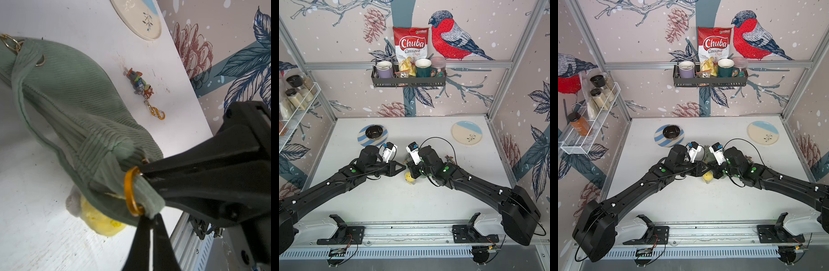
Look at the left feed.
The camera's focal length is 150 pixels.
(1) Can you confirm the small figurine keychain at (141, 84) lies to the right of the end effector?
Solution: no
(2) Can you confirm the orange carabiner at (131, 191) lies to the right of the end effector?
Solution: no
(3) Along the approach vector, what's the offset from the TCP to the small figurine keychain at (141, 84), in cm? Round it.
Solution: 32
